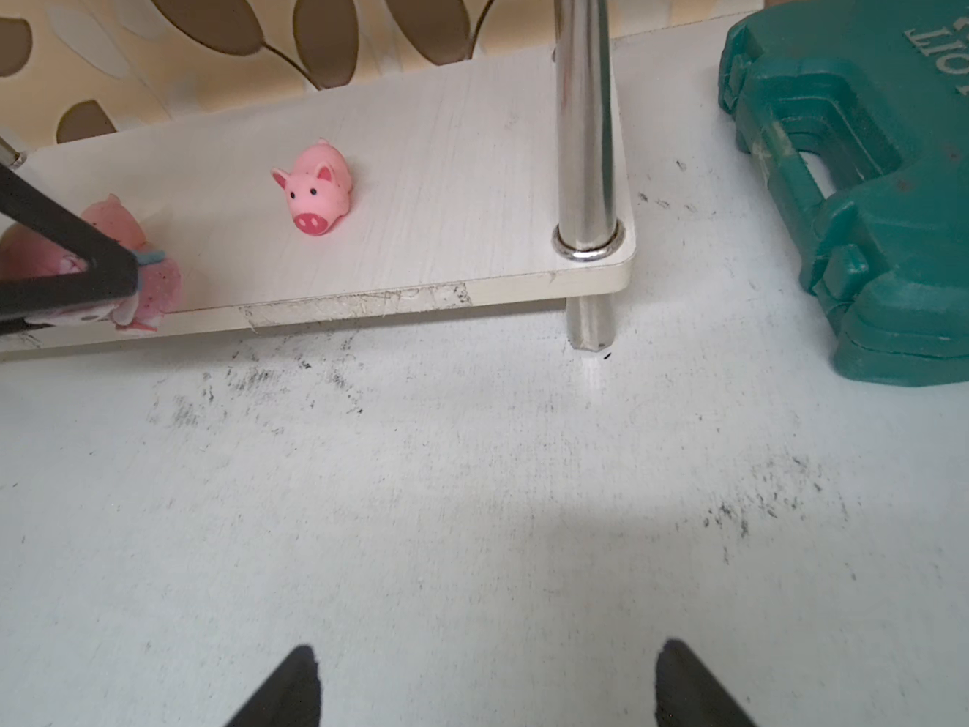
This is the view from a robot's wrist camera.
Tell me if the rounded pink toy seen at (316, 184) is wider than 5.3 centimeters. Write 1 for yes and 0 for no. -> 0
